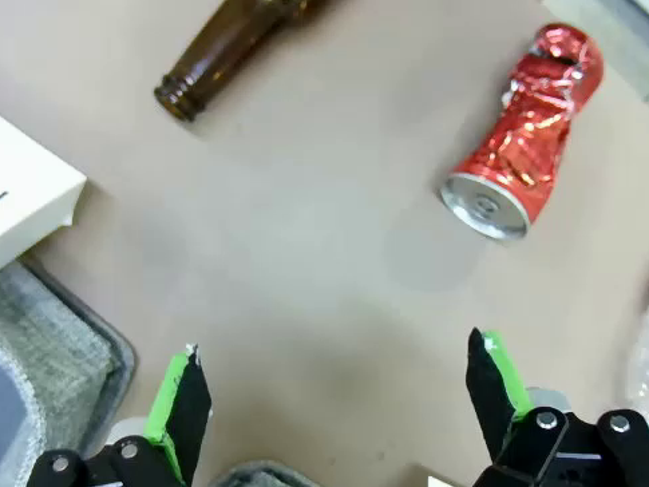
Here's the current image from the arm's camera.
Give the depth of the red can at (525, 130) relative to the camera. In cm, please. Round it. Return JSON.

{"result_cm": 23}

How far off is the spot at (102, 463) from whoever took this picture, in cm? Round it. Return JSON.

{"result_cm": 9}

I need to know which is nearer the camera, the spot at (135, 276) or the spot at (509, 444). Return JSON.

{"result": "spot at (509, 444)"}

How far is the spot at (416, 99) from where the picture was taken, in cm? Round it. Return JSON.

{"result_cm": 27}

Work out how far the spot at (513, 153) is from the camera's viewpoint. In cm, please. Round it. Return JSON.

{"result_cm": 23}

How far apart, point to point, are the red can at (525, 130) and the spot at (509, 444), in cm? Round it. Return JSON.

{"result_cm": 18}

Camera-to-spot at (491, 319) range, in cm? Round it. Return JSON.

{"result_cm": 26}

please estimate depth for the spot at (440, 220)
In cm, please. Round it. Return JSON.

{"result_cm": 27}

